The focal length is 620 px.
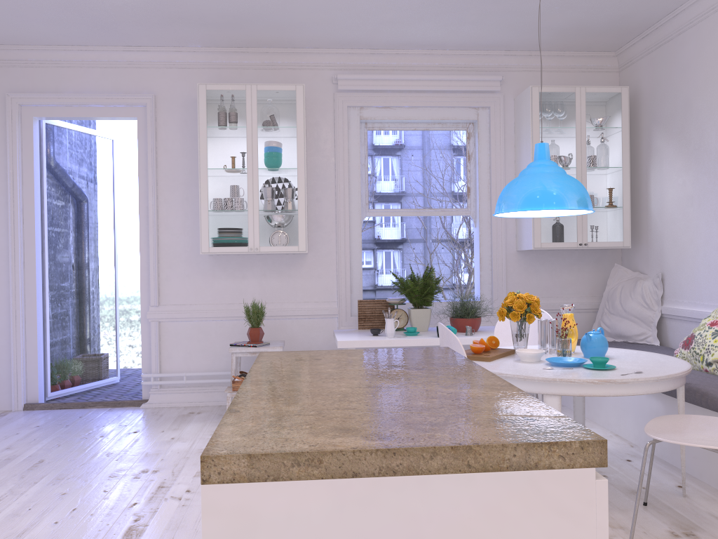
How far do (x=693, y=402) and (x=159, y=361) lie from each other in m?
3.87

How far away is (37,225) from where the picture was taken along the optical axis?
514 centimetres

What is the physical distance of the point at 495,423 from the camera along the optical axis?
3.70 feet

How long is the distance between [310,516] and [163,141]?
4654mm

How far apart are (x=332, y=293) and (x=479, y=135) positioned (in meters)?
1.86

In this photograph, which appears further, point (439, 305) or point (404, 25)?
point (439, 305)

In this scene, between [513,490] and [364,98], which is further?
[364,98]

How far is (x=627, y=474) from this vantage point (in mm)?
3307

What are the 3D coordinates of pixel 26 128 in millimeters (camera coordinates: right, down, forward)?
(-2721, -1156, 5086)

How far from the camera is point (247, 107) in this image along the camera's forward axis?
189 inches

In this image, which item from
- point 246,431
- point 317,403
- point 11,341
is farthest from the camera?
point 11,341

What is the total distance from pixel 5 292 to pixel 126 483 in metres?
2.57

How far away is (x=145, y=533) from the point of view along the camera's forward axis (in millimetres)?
2667

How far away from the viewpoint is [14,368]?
5.01 metres

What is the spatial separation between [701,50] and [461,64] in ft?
5.95

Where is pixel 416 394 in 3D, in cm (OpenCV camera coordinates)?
(13, 28, 139)

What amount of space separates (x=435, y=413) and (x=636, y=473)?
2.62 m

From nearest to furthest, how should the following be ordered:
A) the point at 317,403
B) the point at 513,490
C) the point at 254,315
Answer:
the point at 513,490 < the point at 317,403 < the point at 254,315

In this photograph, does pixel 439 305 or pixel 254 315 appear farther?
pixel 439 305

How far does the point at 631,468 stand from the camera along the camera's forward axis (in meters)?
3.40

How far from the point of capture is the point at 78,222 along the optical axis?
18.6 ft

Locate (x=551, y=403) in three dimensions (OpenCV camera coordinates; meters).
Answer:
(0.85, 0.59, 2.73)

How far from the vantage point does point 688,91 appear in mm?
4453
